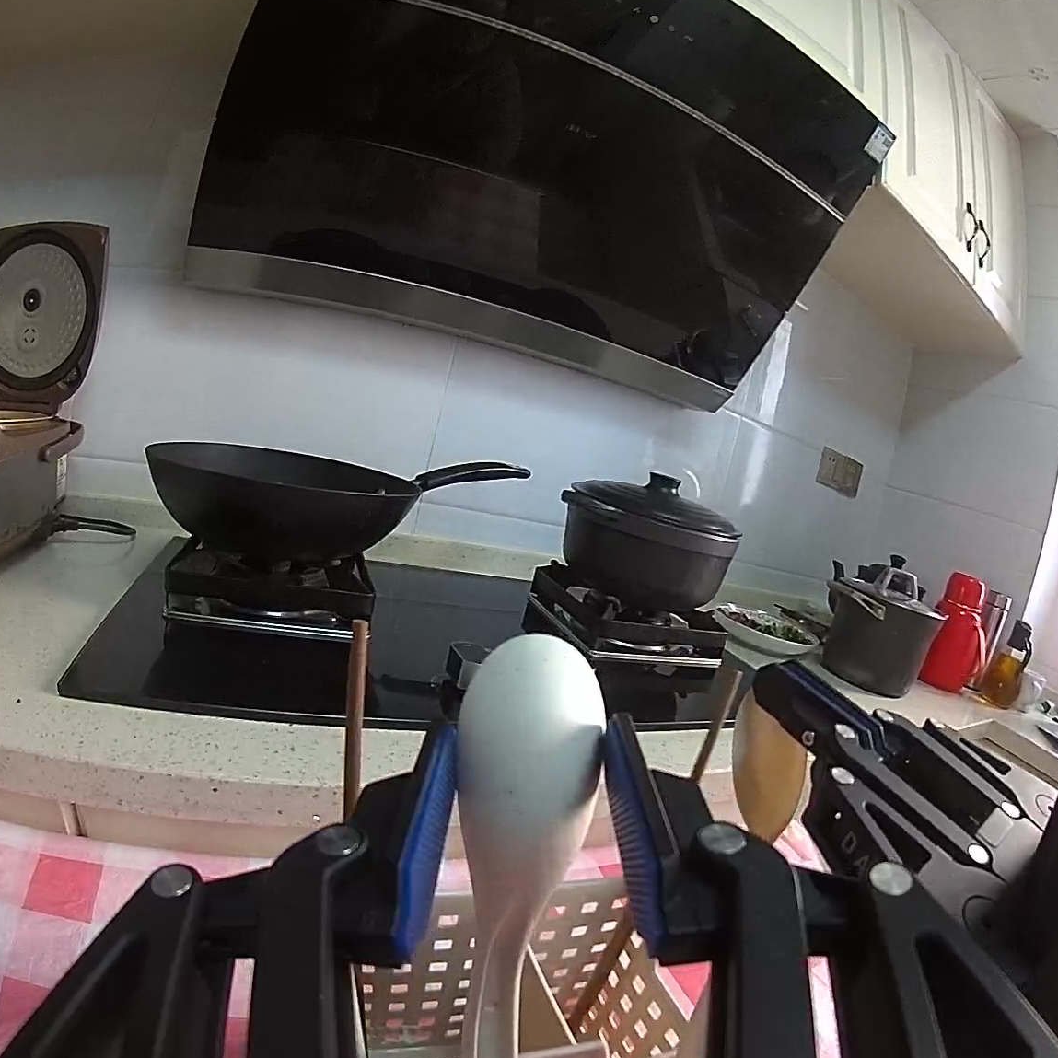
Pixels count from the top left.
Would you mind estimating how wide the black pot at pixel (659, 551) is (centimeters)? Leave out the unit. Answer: 22.1
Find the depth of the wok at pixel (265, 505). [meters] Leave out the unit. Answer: 0.438
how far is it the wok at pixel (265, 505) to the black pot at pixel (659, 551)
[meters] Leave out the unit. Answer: 0.424
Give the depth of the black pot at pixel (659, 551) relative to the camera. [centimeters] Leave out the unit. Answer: 64.3
